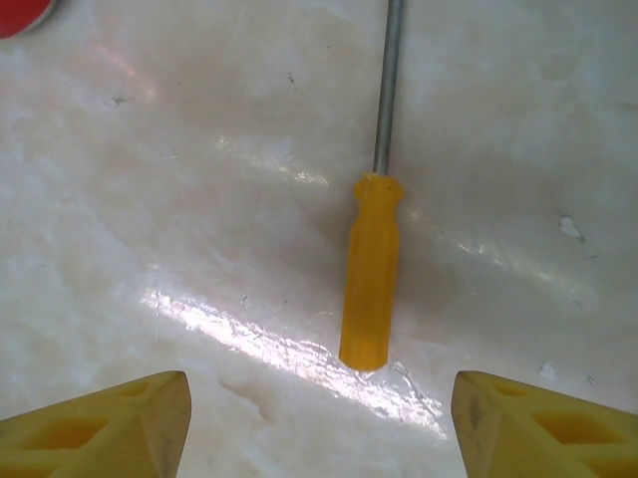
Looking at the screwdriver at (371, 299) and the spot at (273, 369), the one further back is the spot at (273, 369).
